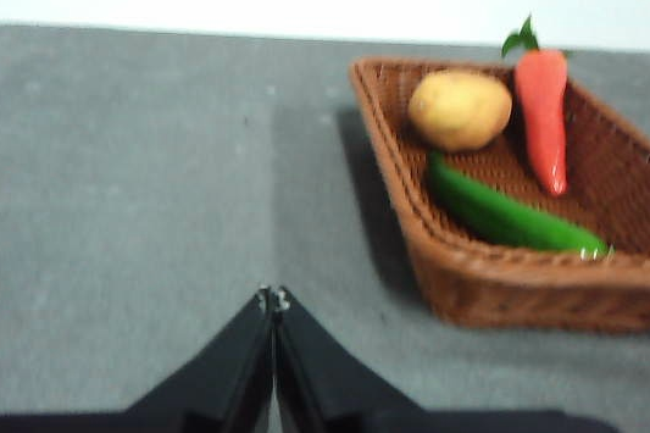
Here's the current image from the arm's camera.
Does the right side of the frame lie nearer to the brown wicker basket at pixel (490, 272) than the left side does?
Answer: Yes.
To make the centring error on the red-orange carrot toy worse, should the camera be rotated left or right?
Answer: Left.
